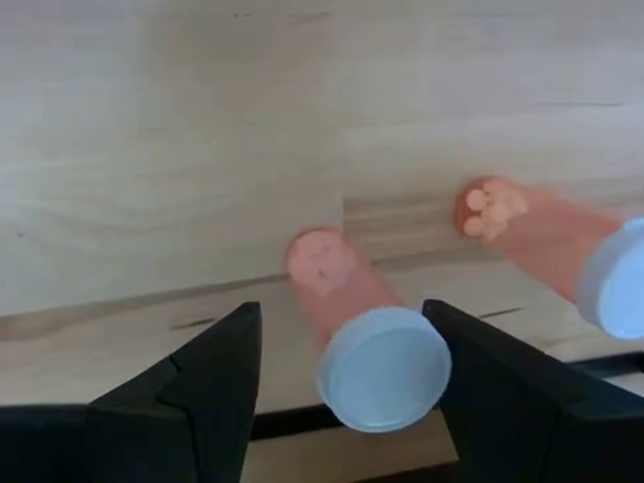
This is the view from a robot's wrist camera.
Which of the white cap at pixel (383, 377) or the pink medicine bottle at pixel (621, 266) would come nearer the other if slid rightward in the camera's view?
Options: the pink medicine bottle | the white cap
the white cap
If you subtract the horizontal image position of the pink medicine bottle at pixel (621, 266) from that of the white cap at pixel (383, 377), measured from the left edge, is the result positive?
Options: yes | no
no
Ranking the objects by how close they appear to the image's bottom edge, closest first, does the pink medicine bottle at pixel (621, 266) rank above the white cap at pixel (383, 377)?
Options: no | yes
no
